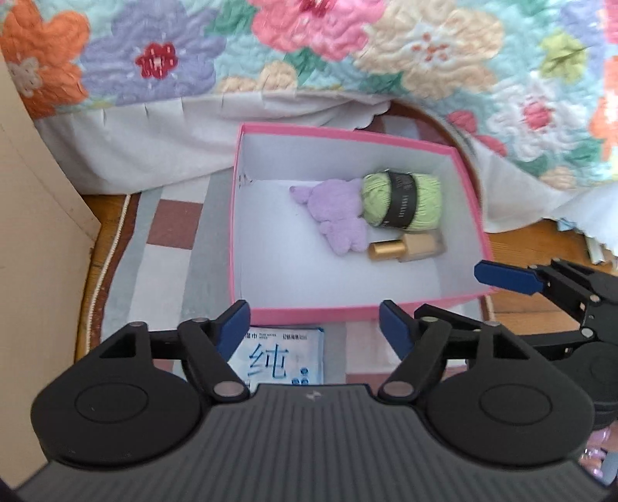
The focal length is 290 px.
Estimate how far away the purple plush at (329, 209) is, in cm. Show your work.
Actual size ≈ 9.7 cm
Edges: (325, 181), (337, 254)
Apparent size = √((337 - 325)² + (254 - 181)²) = 74 px
Distance from the camera = focal length × actual size / apparent size = 290 × 9.7 / 74 = 38.0 cm
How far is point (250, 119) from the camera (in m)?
0.352
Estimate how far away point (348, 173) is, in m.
0.387
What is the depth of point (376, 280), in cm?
36.5
